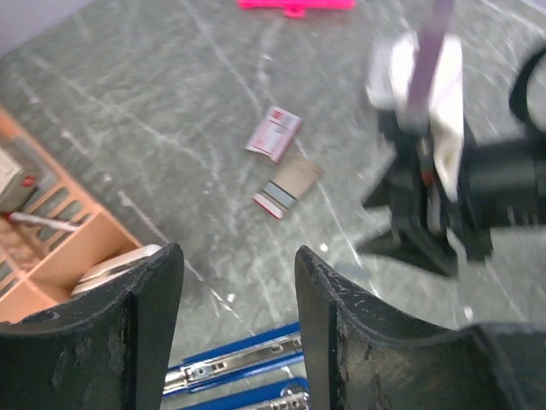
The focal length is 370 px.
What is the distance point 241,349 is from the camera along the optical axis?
33.8 cm

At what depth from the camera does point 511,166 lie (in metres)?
0.203

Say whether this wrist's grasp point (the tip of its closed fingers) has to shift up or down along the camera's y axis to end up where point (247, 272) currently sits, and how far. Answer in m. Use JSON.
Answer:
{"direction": "down", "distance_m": 0.053}

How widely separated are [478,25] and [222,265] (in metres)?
0.486

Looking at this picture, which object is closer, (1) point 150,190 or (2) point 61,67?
(1) point 150,190

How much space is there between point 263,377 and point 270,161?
0.231 meters

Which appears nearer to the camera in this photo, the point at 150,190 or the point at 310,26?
the point at 150,190

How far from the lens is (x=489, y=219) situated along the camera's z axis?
8.53 inches

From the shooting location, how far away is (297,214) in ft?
1.359

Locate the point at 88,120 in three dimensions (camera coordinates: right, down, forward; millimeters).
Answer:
(-231, -106, 446)

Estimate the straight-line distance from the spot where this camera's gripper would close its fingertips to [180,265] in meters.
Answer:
0.024

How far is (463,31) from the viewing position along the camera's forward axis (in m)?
0.524

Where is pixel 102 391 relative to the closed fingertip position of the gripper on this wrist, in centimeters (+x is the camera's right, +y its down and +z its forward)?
(-1.8, 1.7, -8.1)

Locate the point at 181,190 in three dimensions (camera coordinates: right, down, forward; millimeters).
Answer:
(-106, -17, 418)

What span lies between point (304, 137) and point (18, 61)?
398mm

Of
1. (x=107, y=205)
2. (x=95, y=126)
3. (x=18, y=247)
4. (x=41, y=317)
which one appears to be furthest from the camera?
(x=95, y=126)

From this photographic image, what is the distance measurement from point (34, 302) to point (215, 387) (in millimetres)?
183

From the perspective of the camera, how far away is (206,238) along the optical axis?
0.399 metres

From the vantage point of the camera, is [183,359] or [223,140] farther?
[223,140]

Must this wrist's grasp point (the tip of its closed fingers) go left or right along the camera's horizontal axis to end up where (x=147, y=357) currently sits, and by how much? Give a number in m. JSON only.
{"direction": "left", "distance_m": 0.020}

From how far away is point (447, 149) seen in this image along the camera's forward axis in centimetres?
18.9

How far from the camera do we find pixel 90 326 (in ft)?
0.214

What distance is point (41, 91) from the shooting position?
1.503ft

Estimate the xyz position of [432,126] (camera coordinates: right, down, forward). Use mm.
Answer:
(74, -37, 177)

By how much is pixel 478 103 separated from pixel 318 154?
0.724ft

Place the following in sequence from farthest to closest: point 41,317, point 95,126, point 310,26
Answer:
point 310,26
point 95,126
point 41,317

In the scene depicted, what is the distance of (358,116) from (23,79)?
17.27 inches
